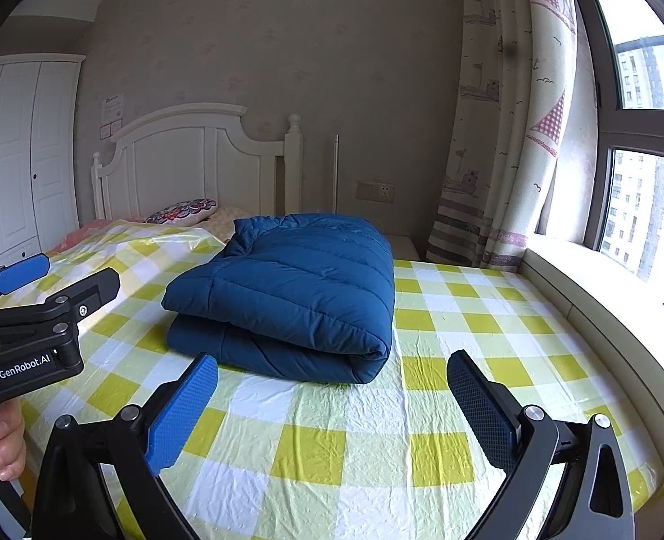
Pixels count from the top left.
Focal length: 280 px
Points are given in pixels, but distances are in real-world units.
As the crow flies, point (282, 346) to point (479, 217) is 86.3 cm.
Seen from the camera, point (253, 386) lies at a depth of 25.2 cm.
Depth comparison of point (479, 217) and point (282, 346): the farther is point (479, 217).
